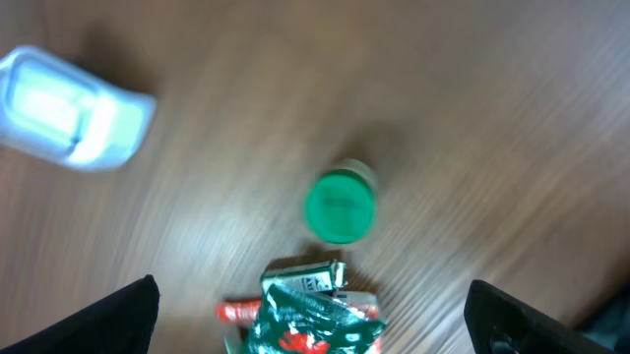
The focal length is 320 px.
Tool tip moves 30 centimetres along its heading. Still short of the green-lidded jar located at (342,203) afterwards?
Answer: No
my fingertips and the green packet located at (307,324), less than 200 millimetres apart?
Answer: No
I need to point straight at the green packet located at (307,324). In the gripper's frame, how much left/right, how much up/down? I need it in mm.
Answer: 6 millimetres left, 234 millimetres down
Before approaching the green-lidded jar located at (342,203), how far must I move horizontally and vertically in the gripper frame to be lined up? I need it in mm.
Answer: 25 millimetres right, 65 millimetres down
